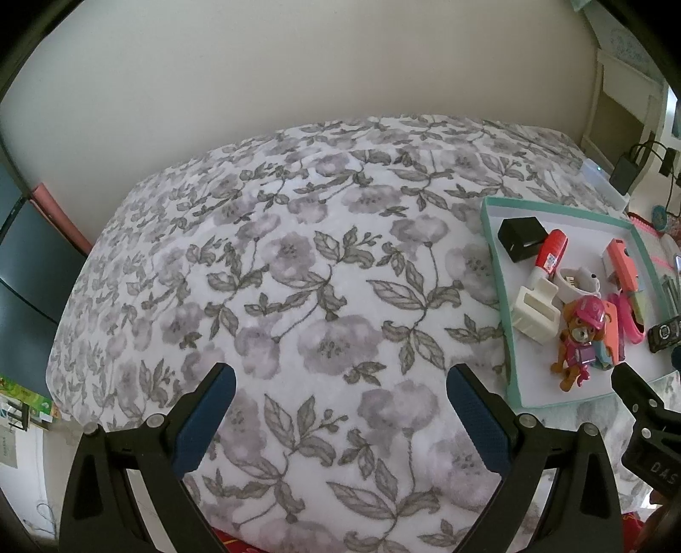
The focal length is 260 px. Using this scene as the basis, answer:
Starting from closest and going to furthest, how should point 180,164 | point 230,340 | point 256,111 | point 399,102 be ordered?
point 230,340, point 399,102, point 256,111, point 180,164

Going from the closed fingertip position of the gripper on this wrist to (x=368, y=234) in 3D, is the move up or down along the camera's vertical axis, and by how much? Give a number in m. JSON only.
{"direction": "up", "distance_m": 0.102}

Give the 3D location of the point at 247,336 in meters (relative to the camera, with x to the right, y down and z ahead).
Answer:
(-0.097, 0.047, 0.263)

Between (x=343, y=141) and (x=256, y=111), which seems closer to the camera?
(x=343, y=141)

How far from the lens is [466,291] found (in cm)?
24.0

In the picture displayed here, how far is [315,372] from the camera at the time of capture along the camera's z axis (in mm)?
231

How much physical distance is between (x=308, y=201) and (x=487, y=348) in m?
0.29

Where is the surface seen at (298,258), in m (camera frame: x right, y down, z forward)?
(-0.048, -0.039, 0.302)

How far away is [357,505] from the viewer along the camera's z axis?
0.532ft

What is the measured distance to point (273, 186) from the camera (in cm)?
37.5

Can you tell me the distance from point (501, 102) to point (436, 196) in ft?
1.30

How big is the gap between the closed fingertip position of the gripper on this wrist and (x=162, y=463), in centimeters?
9.7

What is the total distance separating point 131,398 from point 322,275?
1.019 ft

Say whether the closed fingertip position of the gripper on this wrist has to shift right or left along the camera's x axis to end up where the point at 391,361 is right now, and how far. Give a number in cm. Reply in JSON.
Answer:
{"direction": "right", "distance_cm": 4.6}

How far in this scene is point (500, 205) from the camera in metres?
0.26

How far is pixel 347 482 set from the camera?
0.17 meters

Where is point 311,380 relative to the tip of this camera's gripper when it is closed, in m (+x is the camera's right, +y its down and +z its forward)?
(-0.025, 0.046, 0.097)

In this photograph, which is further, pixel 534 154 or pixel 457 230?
pixel 534 154

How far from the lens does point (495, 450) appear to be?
0.201 feet

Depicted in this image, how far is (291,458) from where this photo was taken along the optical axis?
0.633ft

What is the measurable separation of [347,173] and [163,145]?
0.62 m

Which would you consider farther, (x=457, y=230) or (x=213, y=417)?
(x=457, y=230)

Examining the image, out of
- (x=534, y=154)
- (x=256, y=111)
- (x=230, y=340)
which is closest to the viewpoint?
(x=230, y=340)

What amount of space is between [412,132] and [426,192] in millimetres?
186

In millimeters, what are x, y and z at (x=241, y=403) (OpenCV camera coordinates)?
(-95, 108, 227)

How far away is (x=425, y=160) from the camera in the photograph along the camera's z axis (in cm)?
34.8

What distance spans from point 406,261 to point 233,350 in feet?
0.68
